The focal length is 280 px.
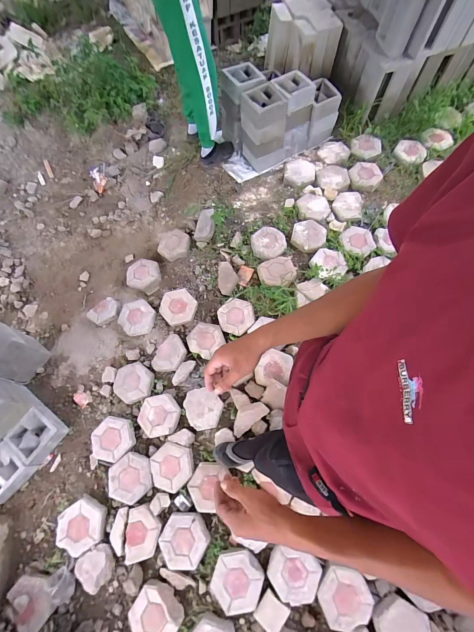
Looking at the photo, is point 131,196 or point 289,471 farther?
point 131,196

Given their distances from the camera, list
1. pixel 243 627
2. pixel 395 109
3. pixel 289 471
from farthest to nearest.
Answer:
pixel 395 109 → pixel 243 627 → pixel 289 471

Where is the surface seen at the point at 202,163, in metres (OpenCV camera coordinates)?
(-0.230, -1.031, 1.899)

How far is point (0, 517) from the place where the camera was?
1.287m

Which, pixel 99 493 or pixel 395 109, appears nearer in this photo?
pixel 99 493

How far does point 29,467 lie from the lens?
1.365 m

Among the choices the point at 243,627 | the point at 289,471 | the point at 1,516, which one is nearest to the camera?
the point at 289,471

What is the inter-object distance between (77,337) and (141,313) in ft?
1.376

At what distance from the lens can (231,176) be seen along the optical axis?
6.287 feet

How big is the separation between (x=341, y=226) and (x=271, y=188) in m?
0.531

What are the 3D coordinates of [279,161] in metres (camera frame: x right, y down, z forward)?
(0.303, -1.096, 1.994)

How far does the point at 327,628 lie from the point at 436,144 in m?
2.886

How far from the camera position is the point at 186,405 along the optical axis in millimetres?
1449

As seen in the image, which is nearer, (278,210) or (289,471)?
(289,471)

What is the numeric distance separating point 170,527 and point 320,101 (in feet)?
8.536

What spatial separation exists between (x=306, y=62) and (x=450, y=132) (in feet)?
3.884

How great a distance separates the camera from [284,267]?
5.307 feet

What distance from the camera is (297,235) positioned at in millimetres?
1693

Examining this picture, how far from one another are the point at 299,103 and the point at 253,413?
1862mm

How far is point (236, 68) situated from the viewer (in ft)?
5.521

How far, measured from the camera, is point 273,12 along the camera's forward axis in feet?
5.720

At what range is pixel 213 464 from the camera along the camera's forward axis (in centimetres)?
135.0

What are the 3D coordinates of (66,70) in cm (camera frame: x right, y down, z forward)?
(-102.9, -148.8, 170.1)
